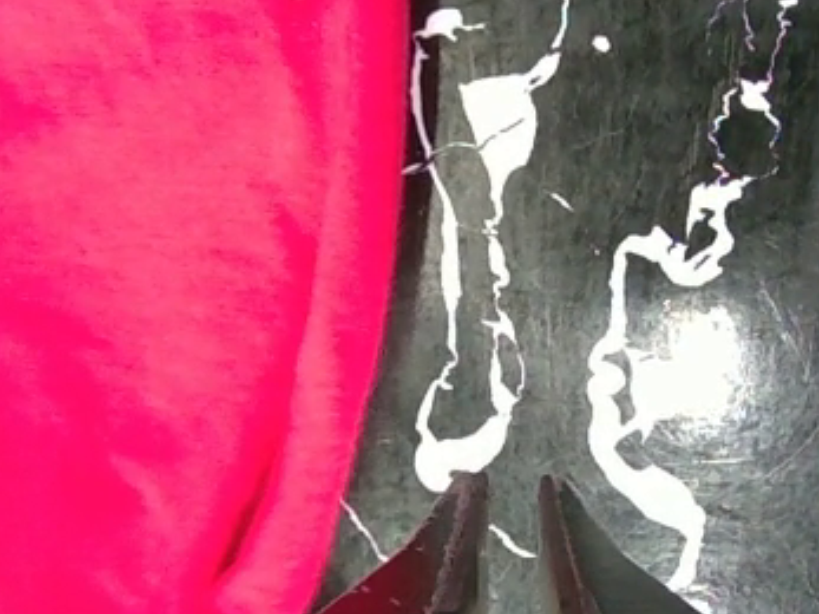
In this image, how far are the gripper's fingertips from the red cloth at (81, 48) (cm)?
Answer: 11.7 cm.
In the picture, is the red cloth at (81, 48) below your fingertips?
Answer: No.
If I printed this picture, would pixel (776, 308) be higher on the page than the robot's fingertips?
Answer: Yes.
